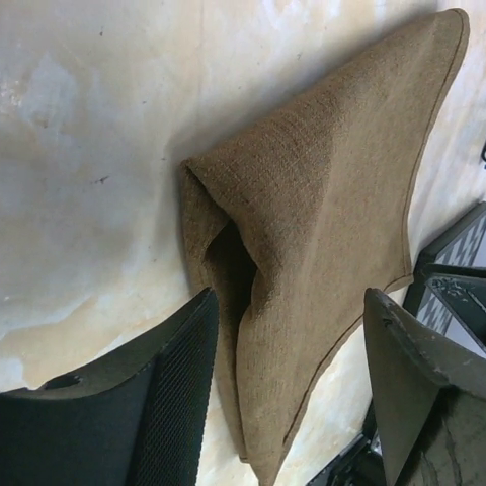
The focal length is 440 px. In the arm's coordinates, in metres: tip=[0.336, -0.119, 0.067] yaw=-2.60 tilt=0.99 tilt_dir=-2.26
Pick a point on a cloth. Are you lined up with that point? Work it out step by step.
Cloth: pixel (298, 191)
Spot straight below the gripper: (202, 257)
Error right in the picture ≈ 0.036 m
Error up in the picture ≈ 0.019 m
Picture right, in the arm's axes = (cos(yaw), sin(yaw)) = (cos(-2.60), sin(-2.60)) = (-0.857, -0.516)
Picture up, in the arm's axes = (-sin(yaw), cos(yaw)) = (0.516, -0.857)
Move = error right × picture right + error up × picture up = 0.036 × (-0.857, -0.516) + 0.019 × (0.516, -0.857) = (-0.021, -0.035) m
Goal = tip + move = (0.336, -0.119) + (-0.021, -0.035) = (0.315, -0.154) m
Length of the move = √((-0.021)² + (-0.035)²) = 0.041 m
Lined up (within 0.02 m)? 0.041 ≥ 0.02, so no
